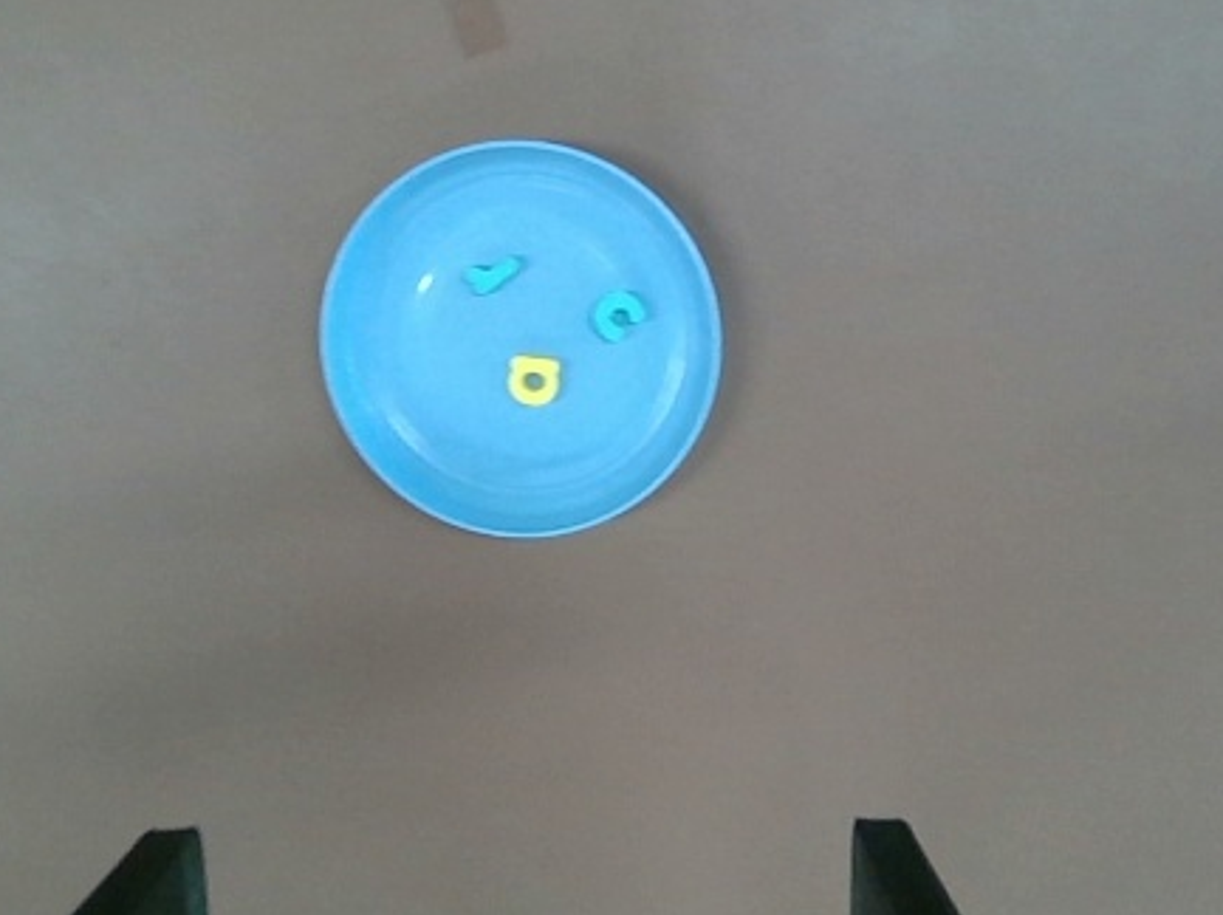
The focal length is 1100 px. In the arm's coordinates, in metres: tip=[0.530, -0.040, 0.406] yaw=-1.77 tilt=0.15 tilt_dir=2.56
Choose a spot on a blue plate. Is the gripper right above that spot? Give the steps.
Blue plate: at (518, 312)
Where the gripper would land: (628, 379)
Error right in the image ≈ -0.056 m
Error up in the image ≈ 0.036 m
Image right, in the arm's axes = (cos(yaw), sin(yaw)) = (cos(-1.77), sin(-1.77)) = (-0.198, -0.980)
Image up, in the arm's axes = (-sin(yaw), cos(yaw)) = (0.980, -0.198)
Move = error right · image right + error up · image up = -0.056 · (-0.198, -0.980) + 0.036 · (0.980, -0.198) = (0.046, 0.048) m
Target = tip + move = (0.530, -0.040) + (0.046, 0.048) = (0.576, 0.008) m
Distance to move = √(0.046² + 0.048²) = 0.066 m
Lined up (within 0.02 m)? 0.066 ≥ 0.02, so no
